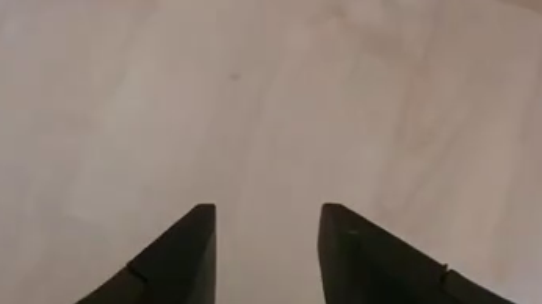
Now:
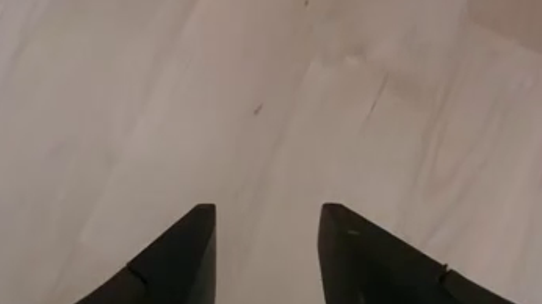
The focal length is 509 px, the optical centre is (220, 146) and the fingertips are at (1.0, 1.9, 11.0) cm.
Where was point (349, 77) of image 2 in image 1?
[328, 42]
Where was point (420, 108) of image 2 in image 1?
[400, 72]
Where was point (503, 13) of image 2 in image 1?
out of view
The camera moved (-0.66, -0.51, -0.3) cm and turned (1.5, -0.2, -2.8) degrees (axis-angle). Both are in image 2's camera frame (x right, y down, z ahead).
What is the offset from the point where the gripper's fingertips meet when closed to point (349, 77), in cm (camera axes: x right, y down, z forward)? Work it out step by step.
In image 1: (328, 42)
Lens distortion: small
Corrected for the turn = (328, 42) rotated by (-1.5, 0.2, 2.8) degrees = (334, 61)
Shift in y = 61 - 77 = -16 px
Pixels from centre = 61 - 146 = -85 px
Depth = (focal length · move down - pixels from centre · move ahead) / shift = (509 · (-0.51) - (-85) · (-0.3)) / (-16) = (-259.59 - 25.5) / (-16) = -285.09 / (-16) = 17.8 cm
Right of the camera = (x - centre x) · depth / focal length = (349 - 220) · 17.8 / 509 = 4.5 cm
Down from the camera = (y - centre y) · depth / focal length = (77 - 146) · 17.8 / 509 = -2.4 cm
From the fingertips = (right, down, depth) - fingertips = (4.5, -2.4, 17.8) - (1.0, 1.9, 11.0) = (3.5, -4.3, 6.8) cm
Would the fingertips close on that exact spot? no
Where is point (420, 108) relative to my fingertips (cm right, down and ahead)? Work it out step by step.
In image 1: (400, 72)
Lens distortion: small
Corrected for the turn = (400, 72) rotated by (-1.5, 0.2, 2.8) degrees = (404, 94)
Shift in x = 404 - 420 = -16 px
Pixels from centre = 404 - 220 = 184 px
Depth = (focal length · move right - pixels from centre · move ahead) / shift = (509 · (-0.66) - 184 · (-0.3)) / (-16) = (-335.94 - (-55.2)) / (-16) = -280.74 / (-16) = 17.5 cm
Right of the camera = (x - centre x) · depth / focal length = (420 - 220) · 17.5 / 509 = 6.9 cm
Down from the camera = (y - centre y) · depth / focal length = (108 - 146) · 17.5 / 509 = -1.3 cm
From the fingertips = (right, down, depth) - fingertips = (6.9, -1.3, 17.5) - (1.0, 1.9, 11.0) = (5.9, -3.2, 6.5) cm
Would the fingertips close on that exact spot? no
